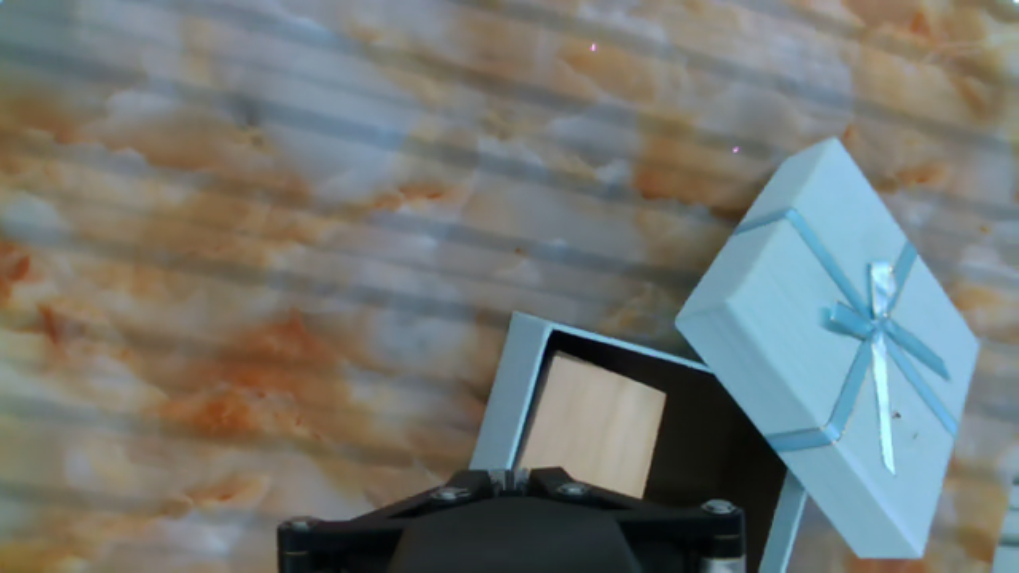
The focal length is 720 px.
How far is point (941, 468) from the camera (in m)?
0.35
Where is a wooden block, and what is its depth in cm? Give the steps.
Pixel: (593, 435)
Edges: (536, 409), (654, 440)
Size in the image = sqrt((654 - 536)**2 + (440 - 409)**2) = 122 px
True size ~ 5.8 cm
Distance = focal length * true size / size in the image = 720 * 5.8 / 122 = 34.2 cm
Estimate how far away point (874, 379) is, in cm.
33.4
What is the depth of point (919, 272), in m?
0.38
